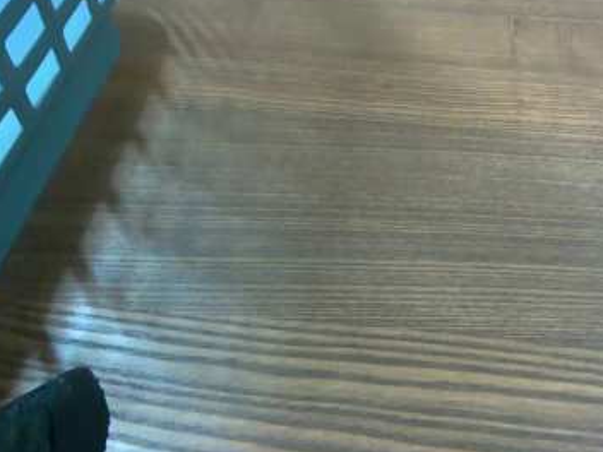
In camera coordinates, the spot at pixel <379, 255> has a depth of 253 millimetres.
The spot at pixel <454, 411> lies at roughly 213 millimetres from the camera.
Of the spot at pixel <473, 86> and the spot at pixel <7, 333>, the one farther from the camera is the spot at pixel <473, 86>.
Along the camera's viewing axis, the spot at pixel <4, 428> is 81 millimetres out.
